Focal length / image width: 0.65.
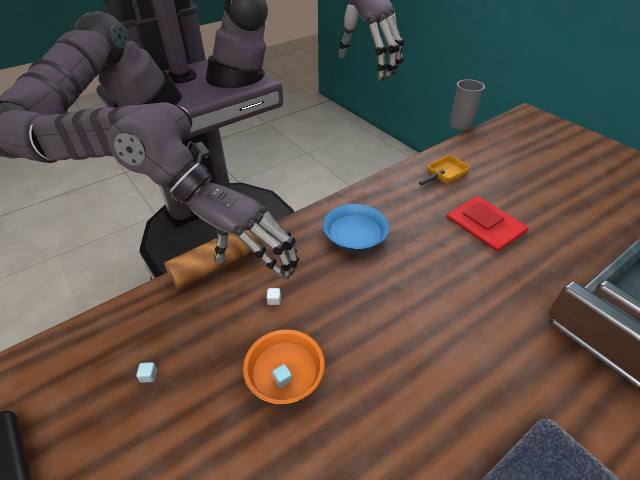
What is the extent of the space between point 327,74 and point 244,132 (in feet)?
2.386

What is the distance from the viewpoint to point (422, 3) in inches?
79.52

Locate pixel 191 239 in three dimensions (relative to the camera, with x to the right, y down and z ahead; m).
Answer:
(-0.487, -0.002, 1.591)

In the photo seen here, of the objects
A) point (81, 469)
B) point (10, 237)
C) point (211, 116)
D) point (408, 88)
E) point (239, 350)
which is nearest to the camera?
point (81, 469)

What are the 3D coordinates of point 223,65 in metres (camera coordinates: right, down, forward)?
(-0.272, -0.491, 1.180)

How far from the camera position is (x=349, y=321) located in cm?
74.6

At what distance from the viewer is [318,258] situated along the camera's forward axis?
0.856m

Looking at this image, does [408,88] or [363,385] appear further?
[408,88]

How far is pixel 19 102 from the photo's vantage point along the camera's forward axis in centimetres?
77.1

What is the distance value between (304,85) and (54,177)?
177.3 cm

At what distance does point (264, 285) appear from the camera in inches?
31.72

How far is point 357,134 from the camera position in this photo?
262.5cm

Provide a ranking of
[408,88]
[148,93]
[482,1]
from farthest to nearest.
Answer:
1. [408,88]
2. [482,1]
3. [148,93]

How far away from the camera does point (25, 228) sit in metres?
2.020

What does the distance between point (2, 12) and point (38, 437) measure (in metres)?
3.833

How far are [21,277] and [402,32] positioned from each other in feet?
7.061

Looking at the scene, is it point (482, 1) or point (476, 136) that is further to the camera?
point (482, 1)

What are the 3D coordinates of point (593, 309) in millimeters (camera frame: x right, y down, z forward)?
(426, 108, 653)

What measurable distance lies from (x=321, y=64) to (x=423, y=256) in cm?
237.1

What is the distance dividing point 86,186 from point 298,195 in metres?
1.147

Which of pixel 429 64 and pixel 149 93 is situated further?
pixel 429 64

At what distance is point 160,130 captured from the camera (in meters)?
0.578

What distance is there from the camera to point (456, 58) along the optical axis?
6.552ft
